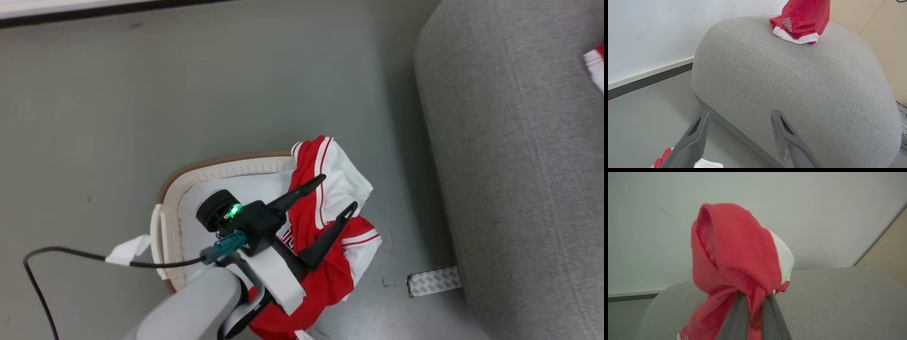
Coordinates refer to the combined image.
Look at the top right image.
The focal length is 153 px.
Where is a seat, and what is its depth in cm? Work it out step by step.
Pixel: (802, 86)
Opposite edges: (718, 22), (891, 162)
Size in the image = √((891 − 718)² + (162 − 22)²) = 223 px
Physical size ≈ 51.4 cm
Distance = focal length × physical size ÷ size in the image = 153 × 51.4 ÷ 223 = 35.3 cm
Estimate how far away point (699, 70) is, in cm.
45.0
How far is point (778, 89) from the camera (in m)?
0.340
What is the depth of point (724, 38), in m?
0.387
